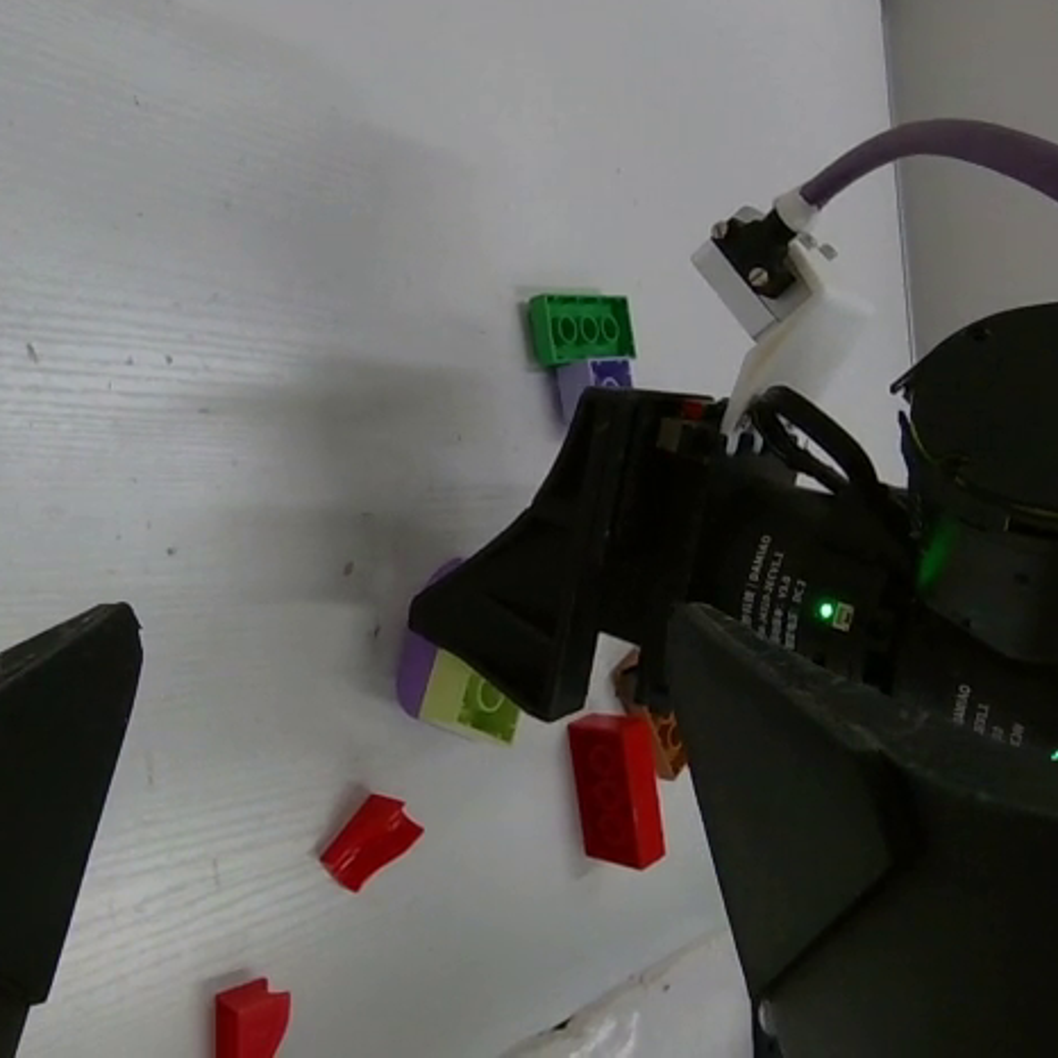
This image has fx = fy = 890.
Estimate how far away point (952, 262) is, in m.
0.755
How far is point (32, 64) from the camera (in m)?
0.268
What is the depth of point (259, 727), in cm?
30.5
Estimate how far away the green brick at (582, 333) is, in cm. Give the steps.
Physical size ≈ 3.1 cm
Endpoints: (582, 296), (582, 359)
Size in the image = 359 − 296 = 63 px
Distance from the camera = focal length × physical size / size in the image = 890 × 3.1 / 63 = 43.8 cm
